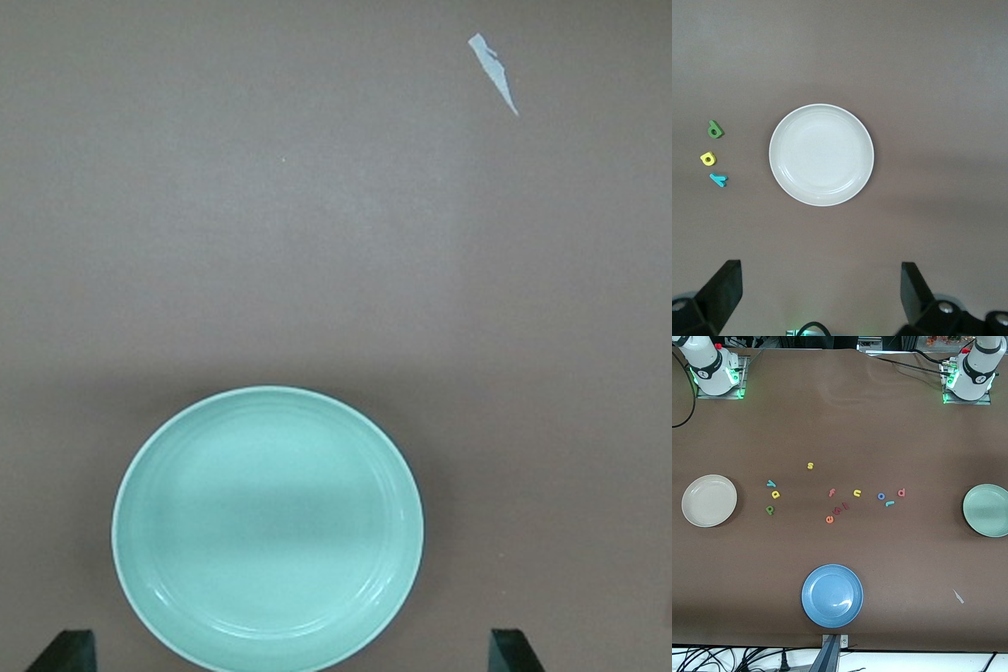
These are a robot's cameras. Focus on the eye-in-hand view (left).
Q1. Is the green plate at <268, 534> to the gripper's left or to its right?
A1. Left

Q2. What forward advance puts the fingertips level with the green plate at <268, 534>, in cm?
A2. ~27.7 centimeters

